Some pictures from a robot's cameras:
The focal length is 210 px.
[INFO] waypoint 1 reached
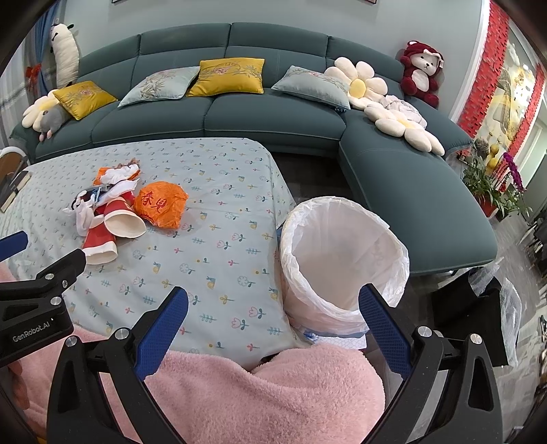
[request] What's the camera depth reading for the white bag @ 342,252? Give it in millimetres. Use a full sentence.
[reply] The depth at the white bag @ 342,252 is 520 millimeters.
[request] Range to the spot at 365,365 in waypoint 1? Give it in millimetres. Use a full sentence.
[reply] The spot at 365,365 in waypoint 1 lies at roughly 187 millimeters from the camera.
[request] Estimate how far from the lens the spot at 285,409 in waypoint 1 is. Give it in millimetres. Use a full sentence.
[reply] The spot at 285,409 in waypoint 1 sits 145 millimeters from the camera.
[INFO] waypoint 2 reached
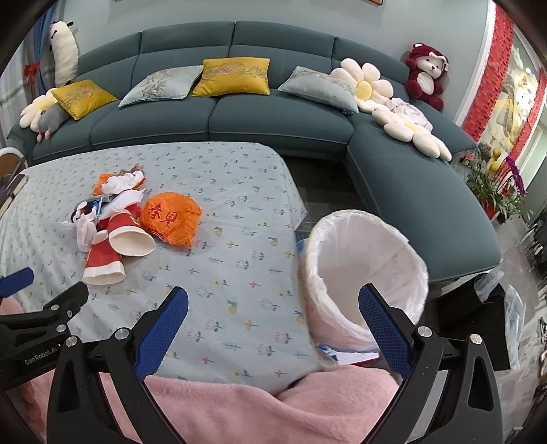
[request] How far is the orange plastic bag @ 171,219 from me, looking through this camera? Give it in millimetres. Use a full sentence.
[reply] The depth of the orange plastic bag @ 171,219 is 341 millimeters.
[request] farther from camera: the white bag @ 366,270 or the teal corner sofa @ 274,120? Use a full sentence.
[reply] Of the pair the white bag @ 366,270 and the teal corner sofa @ 274,120, the one farther out is the teal corner sofa.
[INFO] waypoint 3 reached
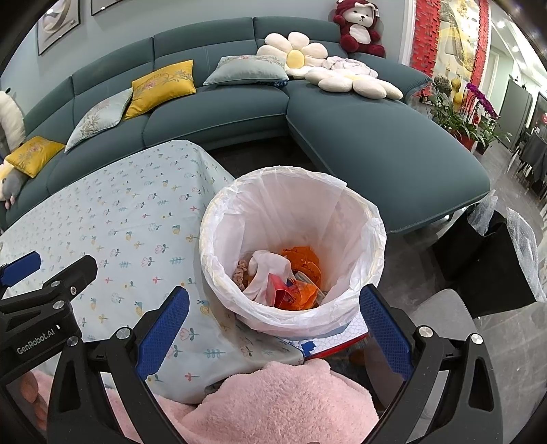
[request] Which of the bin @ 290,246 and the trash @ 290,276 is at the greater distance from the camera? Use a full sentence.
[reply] Of the bin @ 290,246 and the trash @ 290,276, the more distant from the viewpoint is the bin.
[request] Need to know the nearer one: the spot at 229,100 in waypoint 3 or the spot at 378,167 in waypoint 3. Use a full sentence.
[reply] Of the spot at 229,100 in waypoint 3 and the spot at 378,167 in waypoint 3, the camera is closer to the spot at 378,167 in waypoint 3.
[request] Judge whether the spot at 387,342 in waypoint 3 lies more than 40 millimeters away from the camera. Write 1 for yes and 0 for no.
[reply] 1
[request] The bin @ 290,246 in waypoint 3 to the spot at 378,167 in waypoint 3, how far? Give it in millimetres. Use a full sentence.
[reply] The segment joining the bin @ 290,246 in waypoint 3 and the spot at 378,167 in waypoint 3 has a length of 315 millimeters.
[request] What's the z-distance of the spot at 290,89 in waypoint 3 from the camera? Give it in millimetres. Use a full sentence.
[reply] The spot at 290,89 in waypoint 3 lies at roughly 924 millimeters from the camera.
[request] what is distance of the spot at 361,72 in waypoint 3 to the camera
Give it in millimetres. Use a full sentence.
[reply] Measured from the camera, the spot at 361,72 in waypoint 3 is 1029 millimeters away.
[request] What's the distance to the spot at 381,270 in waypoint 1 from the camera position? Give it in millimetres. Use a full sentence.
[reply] Judging by eye, the spot at 381,270 in waypoint 1 is 407 millimeters from the camera.
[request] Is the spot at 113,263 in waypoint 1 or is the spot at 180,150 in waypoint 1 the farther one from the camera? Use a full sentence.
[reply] For the spot at 113,263 in waypoint 1 versus the spot at 180,150 in waypoint 1, the deeper object is the spot at 180,150 in waypoint 1.
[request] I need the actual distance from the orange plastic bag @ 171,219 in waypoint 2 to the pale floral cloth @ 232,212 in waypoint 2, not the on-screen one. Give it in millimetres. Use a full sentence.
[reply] The vector from the orange plastic bag @ 171,219 in waypoint 2 to the pale floral cloth @ 232,212 in waypoint 2 has a length of 118 millimeters.
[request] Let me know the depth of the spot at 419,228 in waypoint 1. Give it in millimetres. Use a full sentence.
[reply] The distance between the lens and the spot at 419,228 in waypoint 1 is 545 millimeters.
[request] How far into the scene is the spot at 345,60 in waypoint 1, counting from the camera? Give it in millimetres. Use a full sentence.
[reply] The depth at the spot at 345,60 in waypoint 1 is 1100 millimeters.
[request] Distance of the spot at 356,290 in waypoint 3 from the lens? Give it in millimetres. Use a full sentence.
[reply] The distance from the camera to the spot at 356,290 in waypoint 3 comes out to 211 millimeters.
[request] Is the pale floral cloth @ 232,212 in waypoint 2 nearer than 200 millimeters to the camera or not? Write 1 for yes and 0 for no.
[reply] 0
